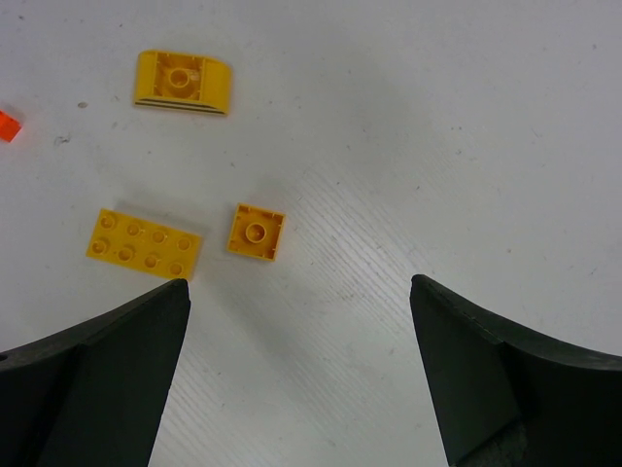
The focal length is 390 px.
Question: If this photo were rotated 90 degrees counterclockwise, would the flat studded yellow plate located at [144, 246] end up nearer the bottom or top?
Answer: bottom

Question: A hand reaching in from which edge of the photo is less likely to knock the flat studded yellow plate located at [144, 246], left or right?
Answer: right

